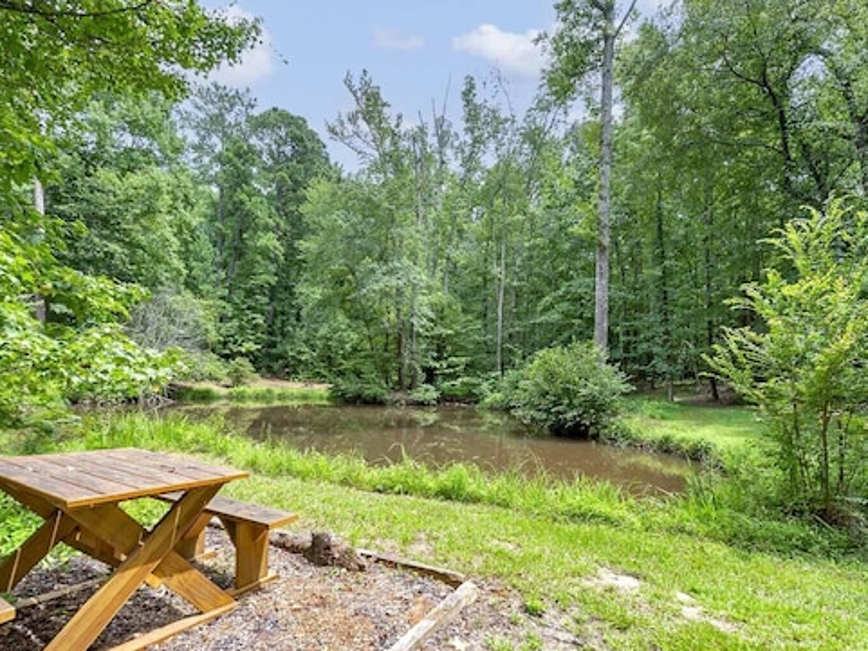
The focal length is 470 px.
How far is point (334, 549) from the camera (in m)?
2.562
